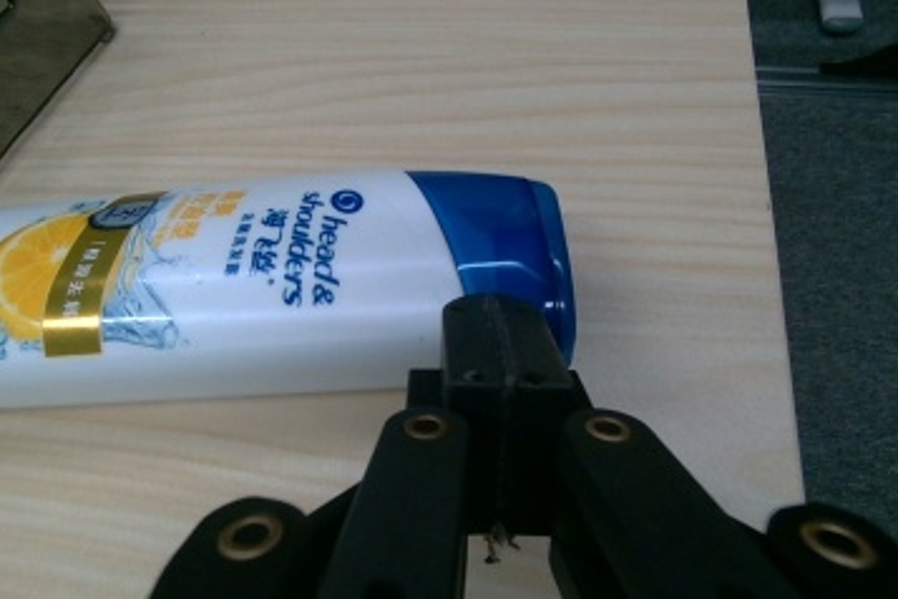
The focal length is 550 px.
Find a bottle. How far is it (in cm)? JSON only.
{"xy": [265, 288], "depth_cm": 11.7}
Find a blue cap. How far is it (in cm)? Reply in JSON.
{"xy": [496, 215], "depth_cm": 12.1}
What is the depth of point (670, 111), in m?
0.170
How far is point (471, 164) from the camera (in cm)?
17.0
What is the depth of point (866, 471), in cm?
67.5
